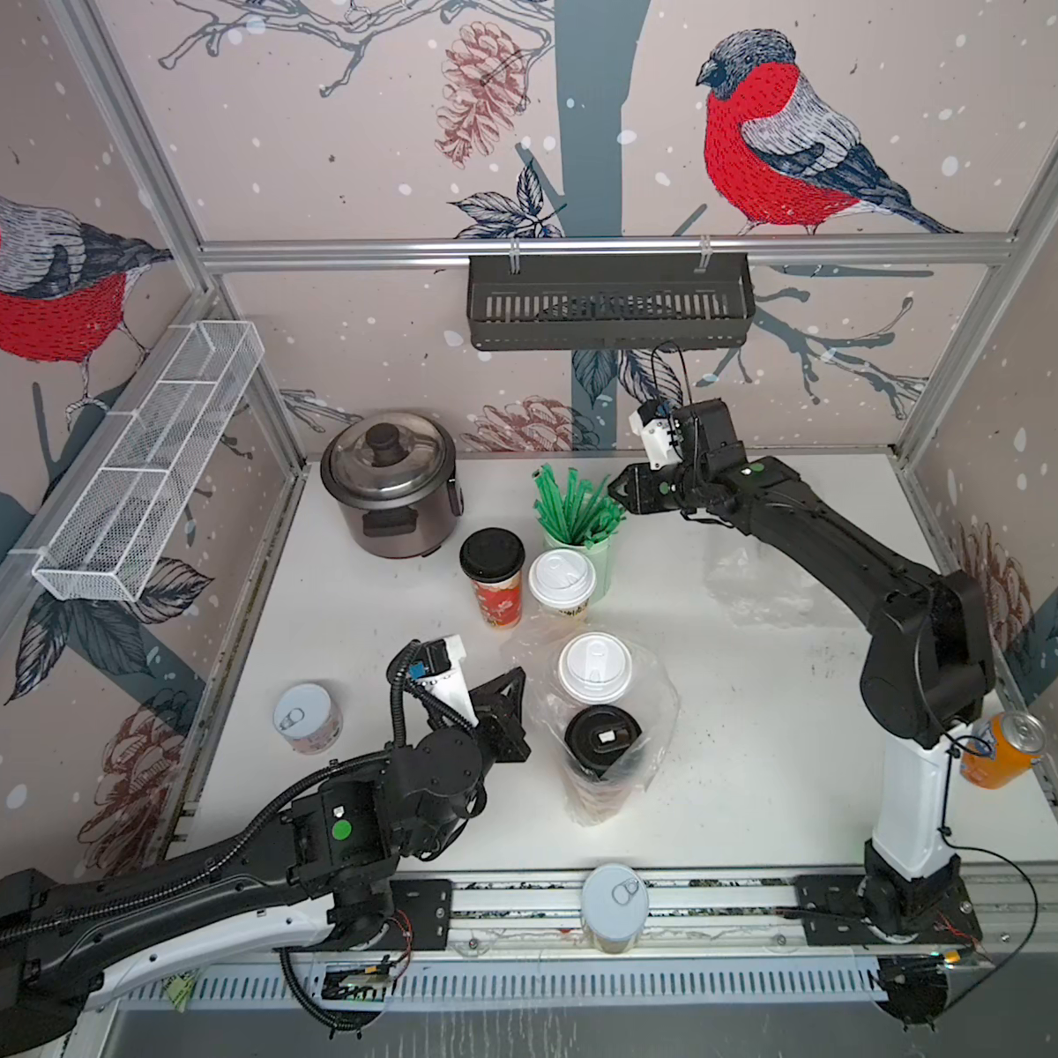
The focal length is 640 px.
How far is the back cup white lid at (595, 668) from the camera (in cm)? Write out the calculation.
Physical size: about 8.3 cm
Endpoints: (595, 632), (595, 703)
Apparent size = 703 - 632 = 71 px
Depth = focal length * physical size / apparent size = 640 * 8.3 / 71 = 74.8 cm
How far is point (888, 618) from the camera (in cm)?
51.2
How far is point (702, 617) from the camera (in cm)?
99.2
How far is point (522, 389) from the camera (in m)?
1.187
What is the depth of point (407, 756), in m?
0.520
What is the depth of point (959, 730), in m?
0.560
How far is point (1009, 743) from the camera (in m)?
0.768
